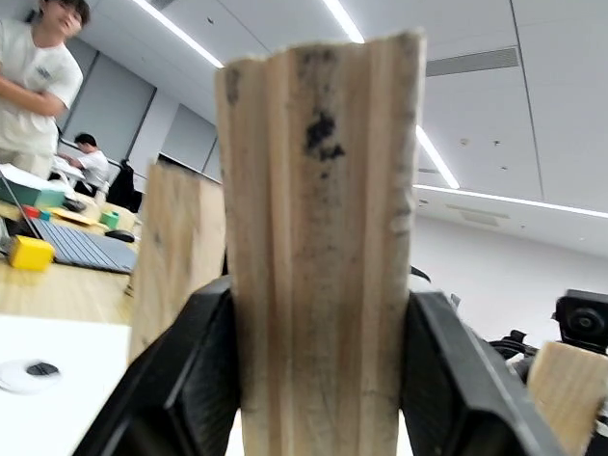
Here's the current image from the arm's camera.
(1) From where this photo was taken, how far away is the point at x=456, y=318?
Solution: Looks like 62 millimeters.
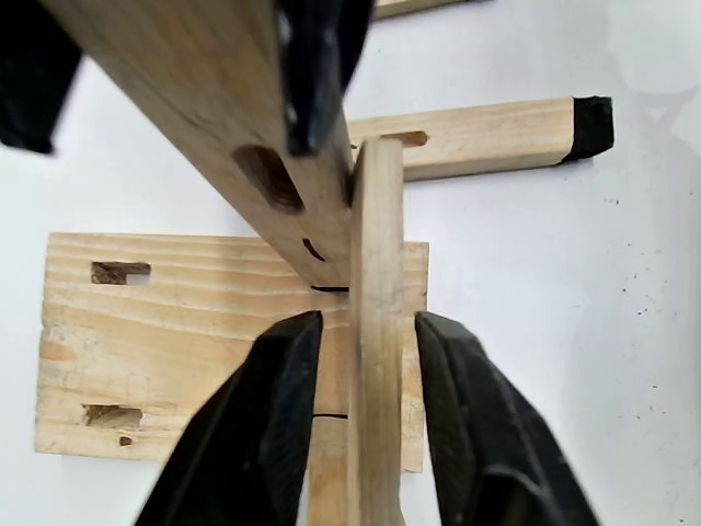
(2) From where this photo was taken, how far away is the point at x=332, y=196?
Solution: Looks like 97 millimeters.
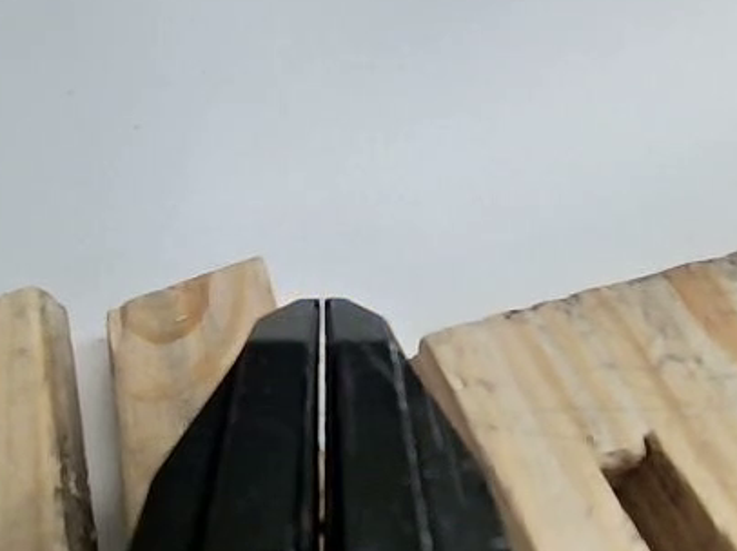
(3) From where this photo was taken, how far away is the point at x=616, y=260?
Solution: Looks like 175 millimeters.
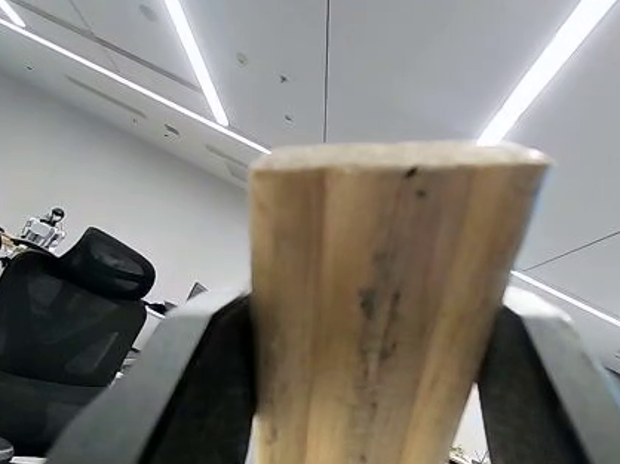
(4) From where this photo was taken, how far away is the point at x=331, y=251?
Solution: Looks like 69 millimeters.
